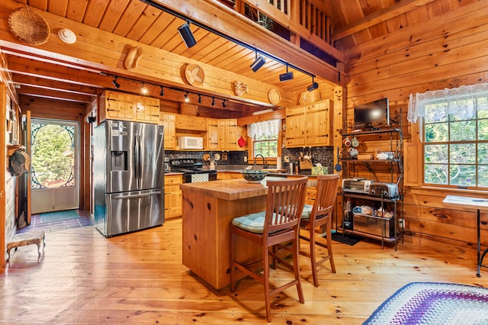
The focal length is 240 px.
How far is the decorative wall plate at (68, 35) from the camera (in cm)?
226.5
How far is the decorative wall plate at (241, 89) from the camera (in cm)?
376.8
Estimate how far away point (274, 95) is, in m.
4.457
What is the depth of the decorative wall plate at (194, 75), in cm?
323.2
